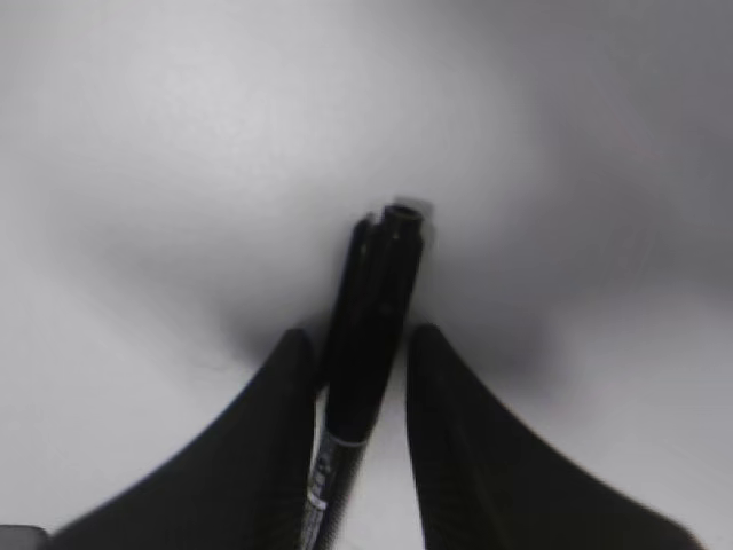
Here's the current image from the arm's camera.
1. How much distance separates the camera from the spot at <263, 116> (metres)? Roughly is fine.
About 0.10 m.
2. how about the pen seen at <372, 311>, is it farther than 0.2 m from the camera
No.
3. Please estimate how far the spot at <149, 418> lies from the pen seen at <372, 311>. (Unit: metres) Roughly is fine.
About 0.06 m.
4. camera to the spot at <629, 56> distance pls
(Unit: metres) Roughly is fine.
About 0.10 m.
5. Compute the depth of the spot at <129, 236> in camera coordinates. (Unit: metres) Roughly is fine.
About 0.11 m.
6. I'd like the distance from the camera to the spot at <444, 500>. (Unit: metres) Roughly is fine.
About 0.08 m.
7. What's the spatial distance between the spot at <79, 280> and the spot at <444, 500> (metres)? Roughly is fine.
About 0.08 m.
